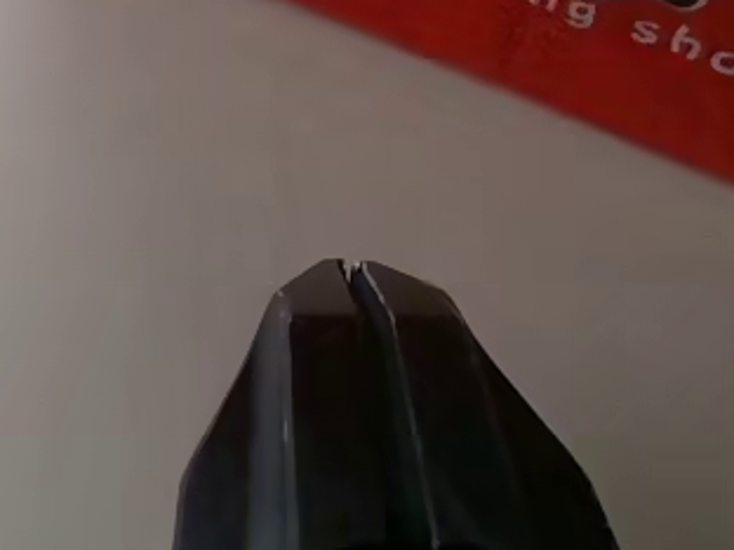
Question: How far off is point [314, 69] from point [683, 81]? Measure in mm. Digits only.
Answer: 71

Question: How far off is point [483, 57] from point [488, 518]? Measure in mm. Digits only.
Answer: 131

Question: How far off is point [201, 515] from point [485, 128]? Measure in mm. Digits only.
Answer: 132

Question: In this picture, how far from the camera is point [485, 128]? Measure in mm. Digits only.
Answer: 183

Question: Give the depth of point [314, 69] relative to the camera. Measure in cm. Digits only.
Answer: 19.0

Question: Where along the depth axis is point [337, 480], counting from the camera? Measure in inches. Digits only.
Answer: 2.5

